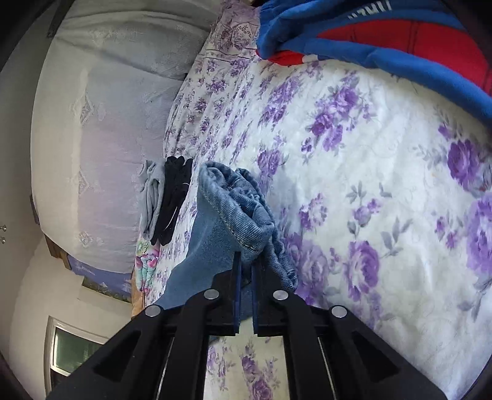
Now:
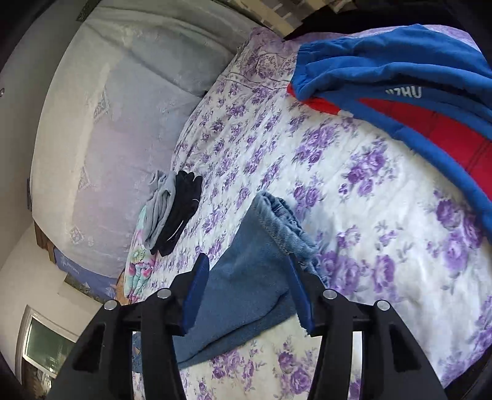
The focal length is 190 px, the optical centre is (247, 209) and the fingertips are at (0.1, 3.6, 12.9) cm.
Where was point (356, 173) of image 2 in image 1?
[322, 121]
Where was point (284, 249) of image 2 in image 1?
[230, 229]
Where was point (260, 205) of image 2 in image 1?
[202, 177]
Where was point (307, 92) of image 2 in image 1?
[268, 46]
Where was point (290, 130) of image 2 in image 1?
[259, 92]
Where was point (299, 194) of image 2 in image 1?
[262, 160]
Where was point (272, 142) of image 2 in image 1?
[244, 109]
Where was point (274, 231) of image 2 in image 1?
[217, 207]
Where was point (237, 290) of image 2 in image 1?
[195, 278]
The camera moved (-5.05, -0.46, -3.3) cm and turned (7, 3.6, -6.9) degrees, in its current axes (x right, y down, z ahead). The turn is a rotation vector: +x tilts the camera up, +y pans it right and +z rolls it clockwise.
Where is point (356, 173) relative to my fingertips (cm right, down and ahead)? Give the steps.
Match in image 1: (322, 121)
Lens distortion: too large to triangulate
Depth ≈ 14.4 cm
Right of the camera ≈ 9.6 cm
Down from the camera ≈ -3.2 cm
Offset = (right, down, depth) − fingertips = (9.6, -3.2, 14.4) − (0.1, 3.6, 12.9) = (9.5, -6.8, 1.5) cm
Would the fingertips close on that exact spot? no
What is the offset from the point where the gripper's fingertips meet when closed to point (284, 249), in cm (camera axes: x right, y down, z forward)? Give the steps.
Match in image 1: (230, 229)
Lens distortion: small
With the camera's turn undone = (230, 229) rotated by (-7, -3.6, 6.9) degrees = (214, 250)
Parallax in x = 214 − 284 = -70 px
Pixels from centre = 214 − 247 = -33 px
Depth = (focal length × move right − pixels from centre × move ahead) ÷ parallax = (190 × (-5.05) − (-33) × (-3.3)) ÷ (-70) = (-959.5 − 108.9) ÷ (-70) = -1068.4 ÷ (-70) = 15.3 cm
Right of the camera = (x − centre x) × depth ÷ focal length = (284 − 247) × 15.3 ÷ 190 = 3.0 cm
Down from the camera = (y − centre y) × depth ÷ focal length = (249 − 209) × 15.3 ÷ 190 = 3.2 cm
Offset = (right, down, depth) − fingertips = (3.0, 3.2, 15.3) − (0.1, 3.6, 12.9) = (2.9, -0.4, 2.4) cm
Would the fingertips close on that exact spot? no
